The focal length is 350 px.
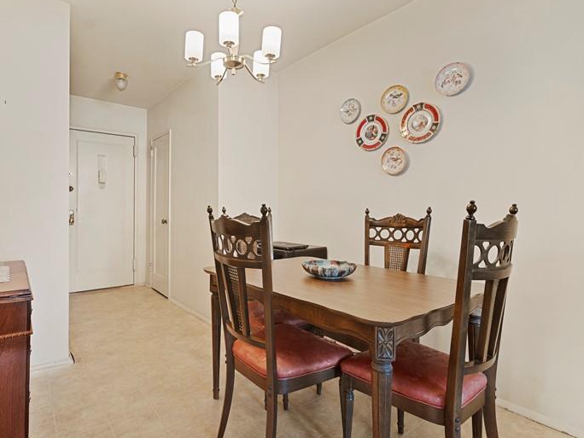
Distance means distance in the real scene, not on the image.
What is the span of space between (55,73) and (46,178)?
75cm

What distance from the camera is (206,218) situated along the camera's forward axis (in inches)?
136

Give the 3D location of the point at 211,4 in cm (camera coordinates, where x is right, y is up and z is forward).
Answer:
(-60, 155, 245)

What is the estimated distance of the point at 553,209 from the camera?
81.7 inches

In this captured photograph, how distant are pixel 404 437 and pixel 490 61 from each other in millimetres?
2159

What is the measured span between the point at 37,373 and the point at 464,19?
12.0ft

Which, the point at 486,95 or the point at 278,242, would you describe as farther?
the point at 278,242

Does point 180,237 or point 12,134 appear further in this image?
point 180,237

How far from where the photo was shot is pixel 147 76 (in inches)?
145

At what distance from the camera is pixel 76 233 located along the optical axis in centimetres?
423

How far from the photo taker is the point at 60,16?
90.1 inches

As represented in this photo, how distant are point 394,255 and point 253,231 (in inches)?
53.1

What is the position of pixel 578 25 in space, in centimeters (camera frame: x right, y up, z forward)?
(141, 98, 198)

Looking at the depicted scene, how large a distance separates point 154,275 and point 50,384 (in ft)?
8.41

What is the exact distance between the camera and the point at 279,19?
107 inches

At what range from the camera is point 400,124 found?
272 centimetres

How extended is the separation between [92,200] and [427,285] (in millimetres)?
4198

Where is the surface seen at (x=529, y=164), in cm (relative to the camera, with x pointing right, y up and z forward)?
(128, 31, 216)

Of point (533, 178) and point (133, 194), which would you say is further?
point (133, 194)

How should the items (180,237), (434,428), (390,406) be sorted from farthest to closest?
1. (180,237)
2. (434,428)
3. (390,406)

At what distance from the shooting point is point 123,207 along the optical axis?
4.66 metres

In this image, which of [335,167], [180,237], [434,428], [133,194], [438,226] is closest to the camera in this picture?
[434,428]

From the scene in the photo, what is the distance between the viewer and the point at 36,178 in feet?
7.27
